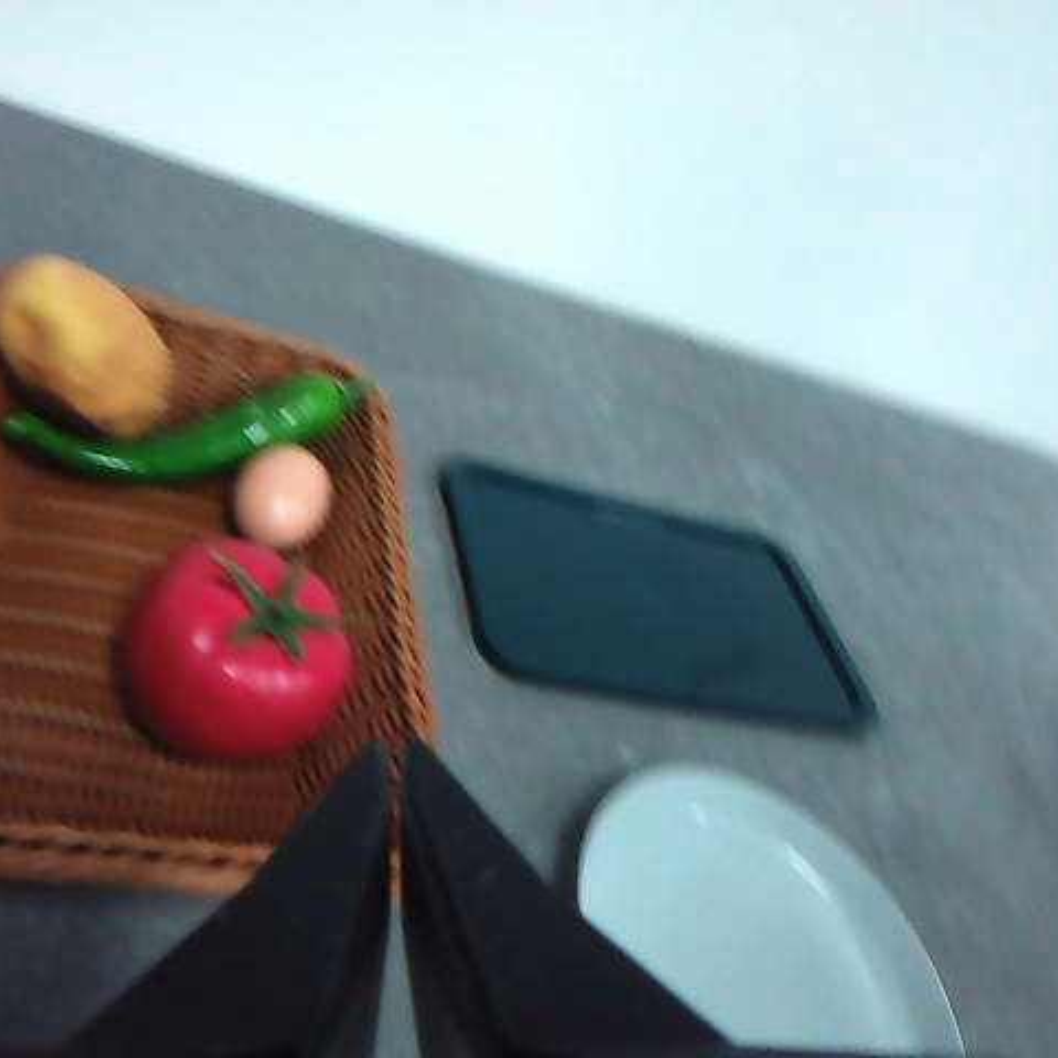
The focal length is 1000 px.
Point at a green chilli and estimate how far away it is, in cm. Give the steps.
Location: (192, 437)
Endpoints: (46, 453), (349, 411)
Apparent size = sqrt((349 - 46)**2 + (453 - 411)**2) = 306 px
Real size ~ 14.3 cm
Depth = focal length * real size / apparent size = 1000 * 14.3 / 306 = 46.7 cm
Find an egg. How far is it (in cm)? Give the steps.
Location: (281, 497)
Endpoints: (232, 498), (331, 498)
Apparent size = 331 - 232 = 99 px
Real size ~ 4.4 cm
Depth = focal length * real size / apparent size = 1000 * 4.4 / 99 = 44.4 cm
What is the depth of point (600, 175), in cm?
77.8
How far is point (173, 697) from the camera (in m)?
0.344
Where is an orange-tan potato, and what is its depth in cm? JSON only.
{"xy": [82, 340], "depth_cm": 39.8}
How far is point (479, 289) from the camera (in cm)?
77.9
